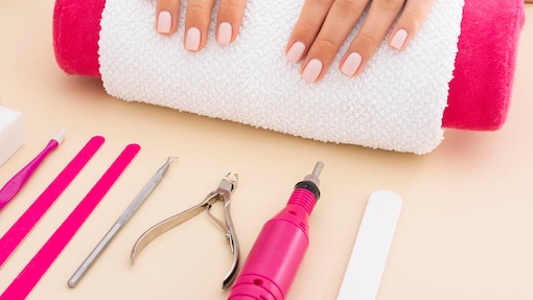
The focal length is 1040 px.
- the pink manicure stick near (17, 182) camera range (centimeters): 68.8
- the pink manicure stick near (17, 182) ↔ the metal nail clipper near (194, 211) distance (centimeters): 11.9
- the metal nail clipper camera range (centimeters): 68.1
- depth to the pink towel near (471, 59) (centimeters): 71.1
- depth to the white rolled towel near (268, 72) (centimeters): 72.9
